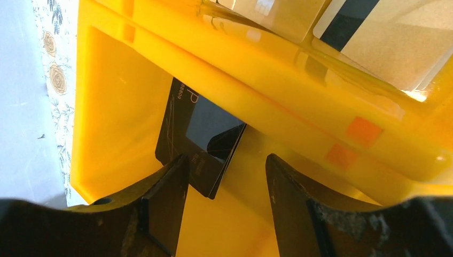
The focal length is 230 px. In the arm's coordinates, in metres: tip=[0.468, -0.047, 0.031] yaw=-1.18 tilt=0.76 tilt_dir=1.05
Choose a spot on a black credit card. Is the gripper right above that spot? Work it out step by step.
Black credit card: pixel (202, 130)
Going straight down, the gripper lands at: (229, 158)
Offset right in the picture ≈ -0.021 m
Offset up in the picture ≈ 0.015 m
Picture right, in the arm's axes = (cos(yaw), sin(yaw)) = (cos(-1.18), sin(-1.18)) = (0.381, -0.925)
Picture up, in the arm's axes = (-sin(yaw), cos(yaw)) = (0.925, 0.381)
Move = offset right * picture right + offset up * picture up = -0.021 * (0.381, -0.925) + 0.015 * (0.925, 0.381) = (0.006, 0.025) m
New position = tip + move = (0.468, -0.047) + (0.006, 0.025) = (0.474, -0.022) m
Distance to move = sqrt(0.006^2 + 0.025^2) = 0.026 m
Lined up (within 0.02 m)? 0.026 >= 0.02, so no
